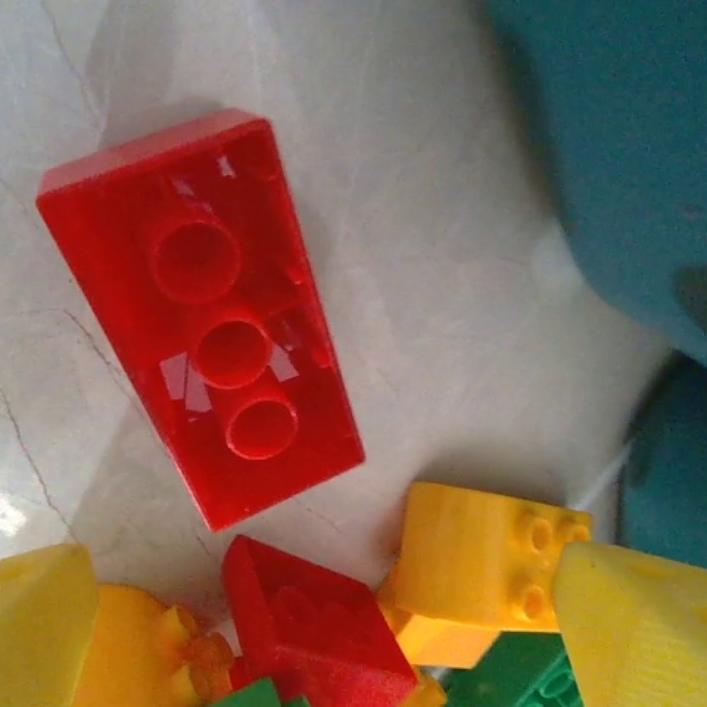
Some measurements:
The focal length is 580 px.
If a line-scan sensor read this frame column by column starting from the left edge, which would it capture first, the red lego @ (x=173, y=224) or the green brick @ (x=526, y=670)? the red lego
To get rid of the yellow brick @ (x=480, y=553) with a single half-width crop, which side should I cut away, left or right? right
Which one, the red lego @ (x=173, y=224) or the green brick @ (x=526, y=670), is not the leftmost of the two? the green brick
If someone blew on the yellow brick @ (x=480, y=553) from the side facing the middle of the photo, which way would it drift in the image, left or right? right
